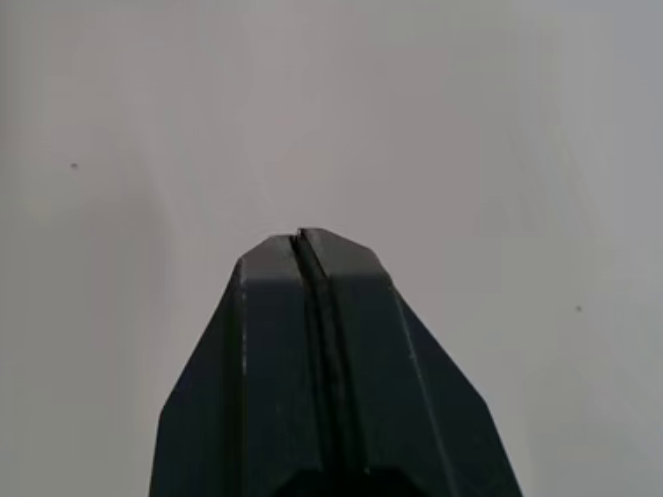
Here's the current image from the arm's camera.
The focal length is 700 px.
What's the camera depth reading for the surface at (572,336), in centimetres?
17.2 centimetres
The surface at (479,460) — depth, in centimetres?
6.3 centimetres
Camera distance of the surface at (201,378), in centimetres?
6.7 centimetres
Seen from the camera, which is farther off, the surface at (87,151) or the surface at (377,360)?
the surface at (87,151)
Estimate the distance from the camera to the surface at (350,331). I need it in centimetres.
6.8 centimetres
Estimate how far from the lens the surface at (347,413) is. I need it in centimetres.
6.2 centimetres
